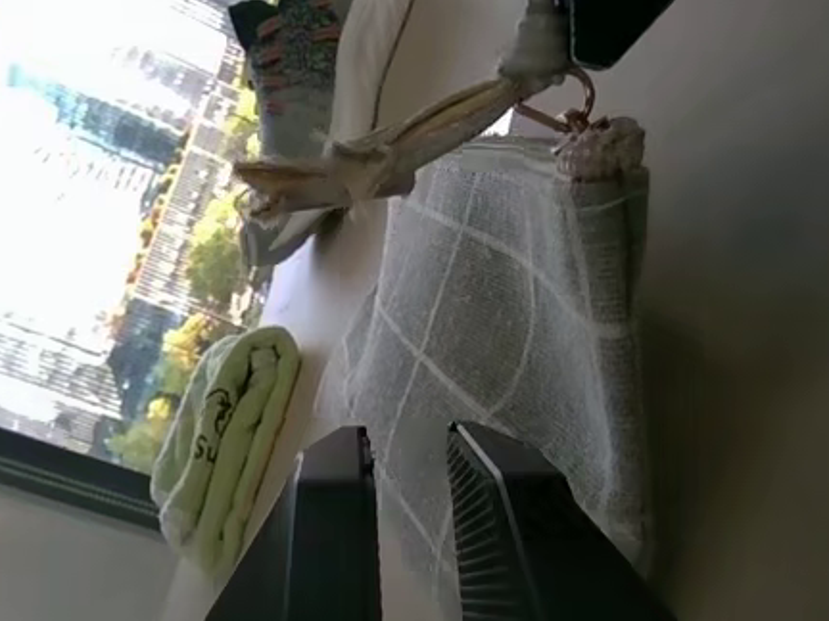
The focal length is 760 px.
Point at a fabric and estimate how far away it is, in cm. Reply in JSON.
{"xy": [213, 455], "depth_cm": 42.8}
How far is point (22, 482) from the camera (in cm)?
76.9
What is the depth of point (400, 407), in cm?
22.5
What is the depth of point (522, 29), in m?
0.118
